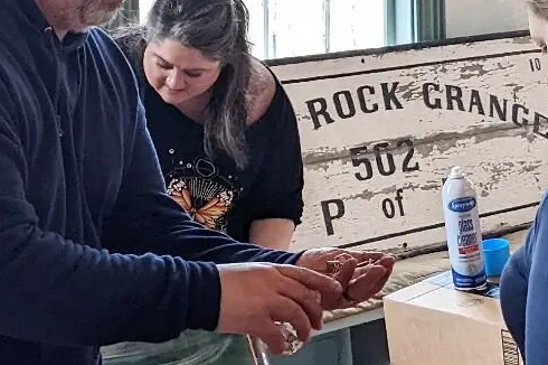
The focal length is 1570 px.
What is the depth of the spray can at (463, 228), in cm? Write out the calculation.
Edges: (455, 166), (469, 291)
Actual span ≈ 25.2 cm
Span in pixels = √((469 - 455)² + (291 - 166)²) = 126 px
Distance = focal length × actual span / span in pixels = 1570 × 25.2 / 126 = 314.0 cm
